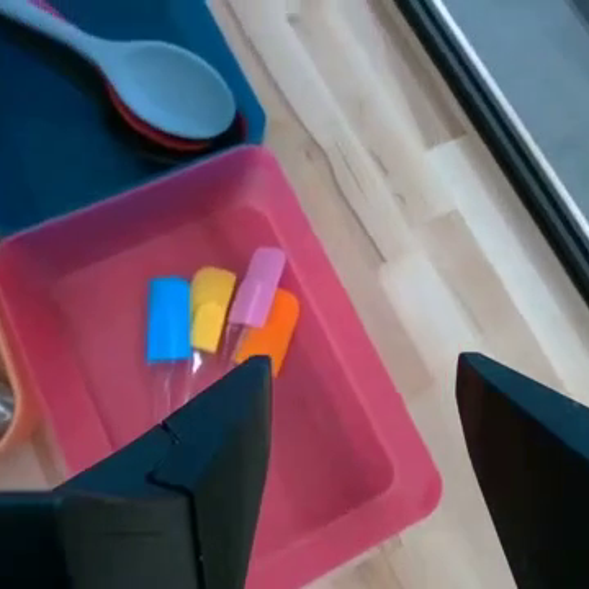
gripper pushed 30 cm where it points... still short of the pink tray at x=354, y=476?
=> nope
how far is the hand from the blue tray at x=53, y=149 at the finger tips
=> From the end effector fingertips to the blue tray at x=53, y=149 it is 38.7 cm.
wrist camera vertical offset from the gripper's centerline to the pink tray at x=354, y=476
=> To line the gripper up with the pink tray at x=354, y=476 in its own frame, it must move 19.3 cm down.
